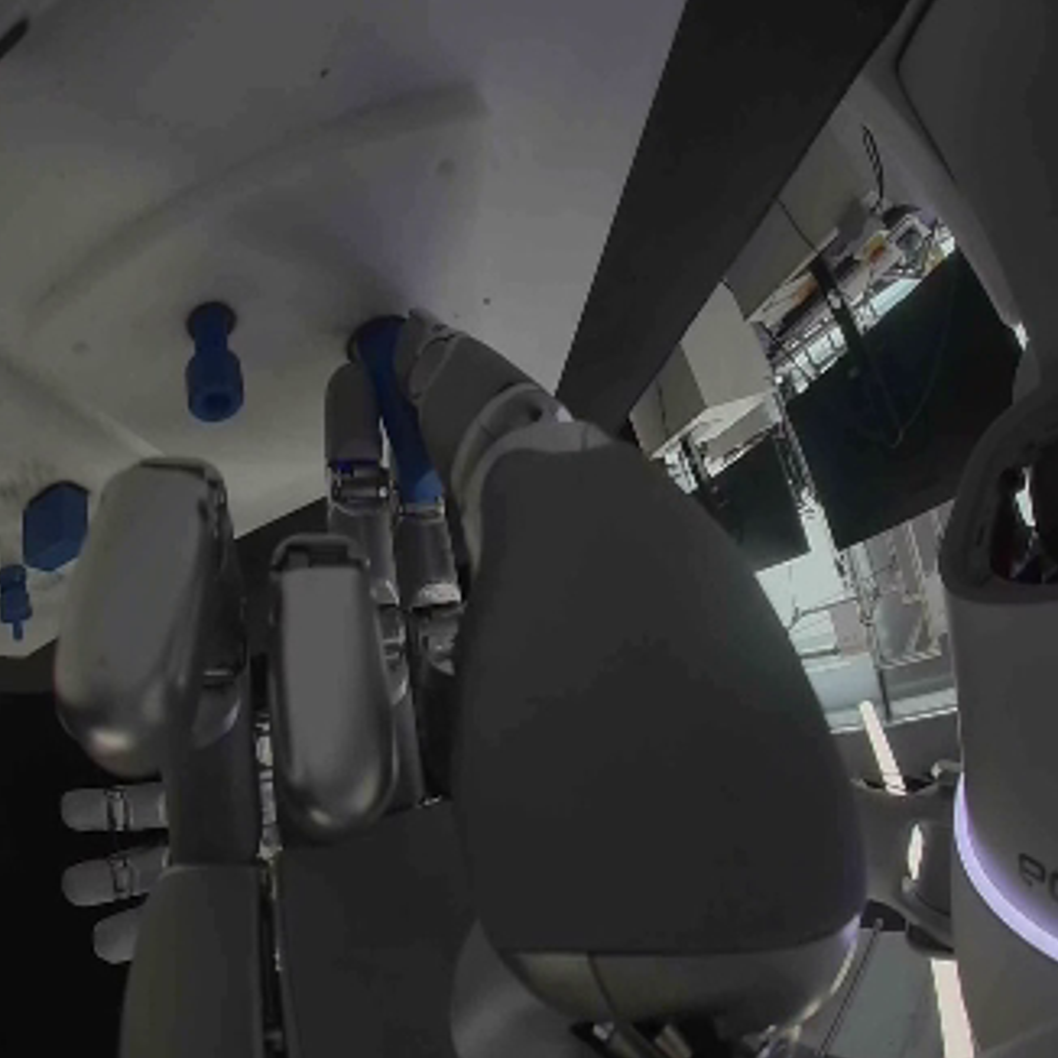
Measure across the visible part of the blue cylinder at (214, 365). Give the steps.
Physical size ≈ 2.3 cm
Edges: (214, 303), (214, 420)
Apparent size = 420 - 303 = 117 px
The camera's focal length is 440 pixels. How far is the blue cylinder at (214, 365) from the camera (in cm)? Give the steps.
Depth = focal length · physical size / apparent size = 440 · 2.3 / 117 = 8.6 cm
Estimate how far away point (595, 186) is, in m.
0.115
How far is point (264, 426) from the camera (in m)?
0.139
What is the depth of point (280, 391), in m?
0.127
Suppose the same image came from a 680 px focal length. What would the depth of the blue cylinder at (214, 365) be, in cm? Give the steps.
Depth = focal length · physical size / apparent size = 680 · 2.3 / 117 = 13.4 cm
